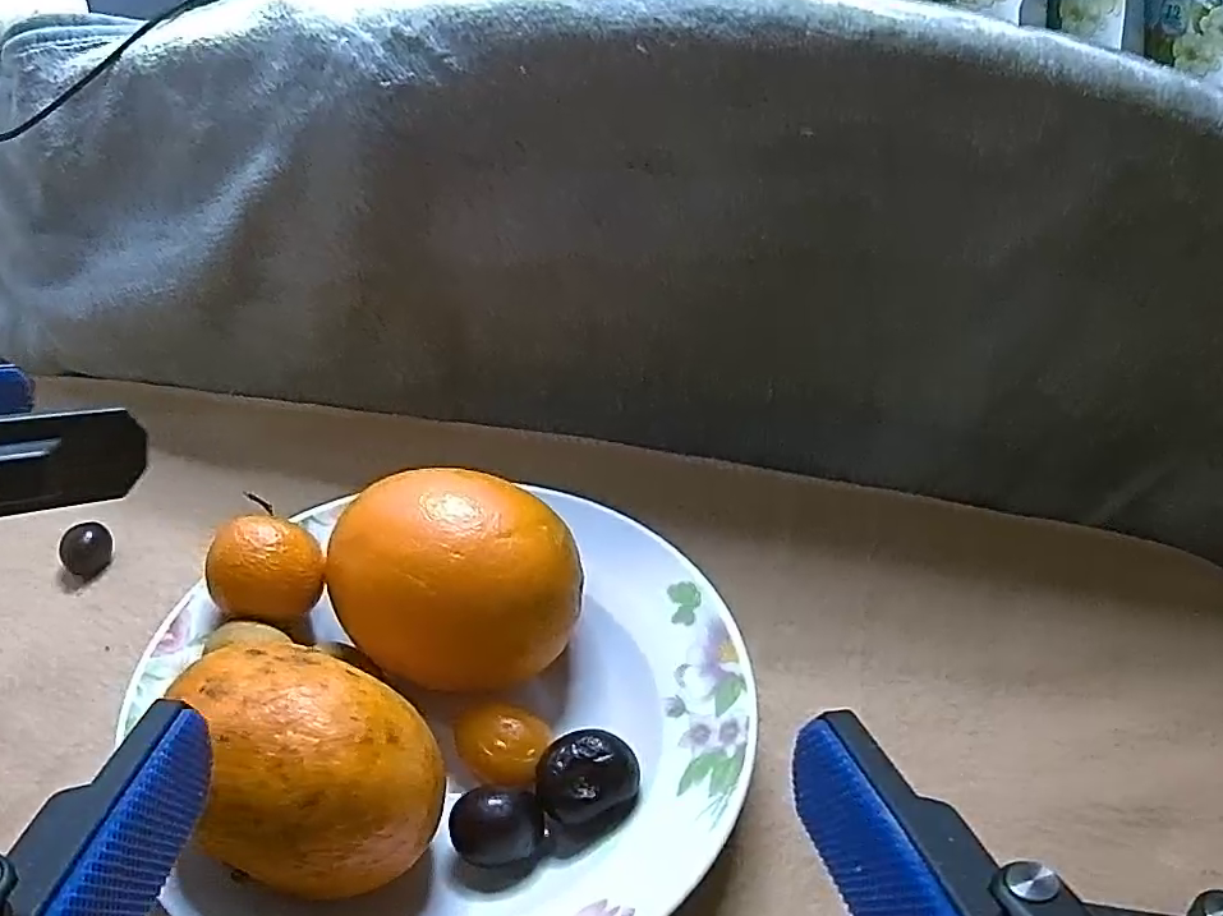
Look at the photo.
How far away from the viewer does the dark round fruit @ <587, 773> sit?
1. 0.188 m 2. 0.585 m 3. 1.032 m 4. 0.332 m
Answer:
1
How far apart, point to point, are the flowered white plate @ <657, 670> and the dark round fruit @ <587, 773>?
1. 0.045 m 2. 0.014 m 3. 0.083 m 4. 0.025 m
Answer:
1
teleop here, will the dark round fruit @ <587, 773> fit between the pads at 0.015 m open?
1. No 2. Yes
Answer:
1
